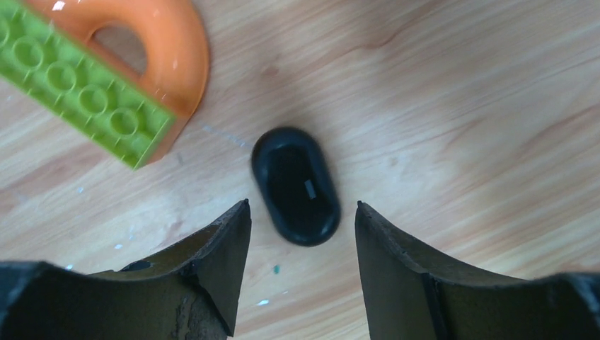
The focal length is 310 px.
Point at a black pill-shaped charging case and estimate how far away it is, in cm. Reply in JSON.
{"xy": [296, 185], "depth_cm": 15.7}
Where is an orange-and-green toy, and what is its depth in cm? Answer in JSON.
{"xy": [106, 78], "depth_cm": 13.9}
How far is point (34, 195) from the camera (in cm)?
18.1
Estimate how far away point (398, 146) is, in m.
0.172
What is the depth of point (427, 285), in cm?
6.5
